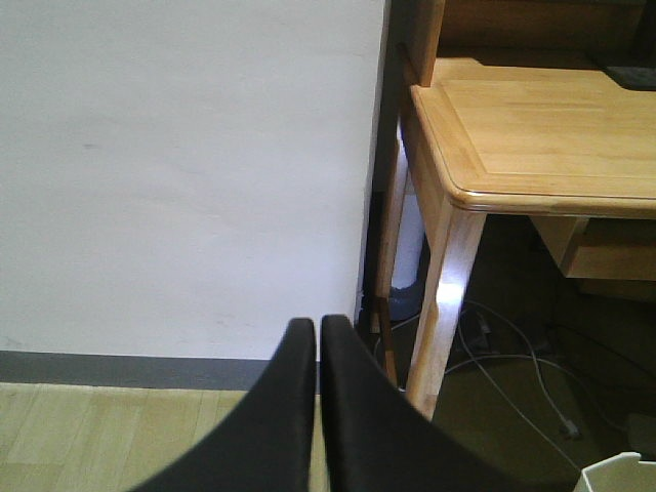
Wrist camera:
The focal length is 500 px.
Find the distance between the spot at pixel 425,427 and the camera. 73 mm from the camera.
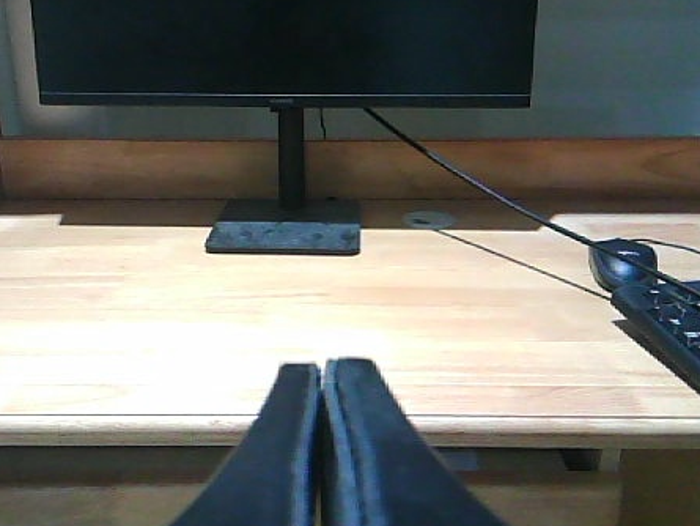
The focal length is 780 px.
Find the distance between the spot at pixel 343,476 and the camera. 98 mm from the camera.
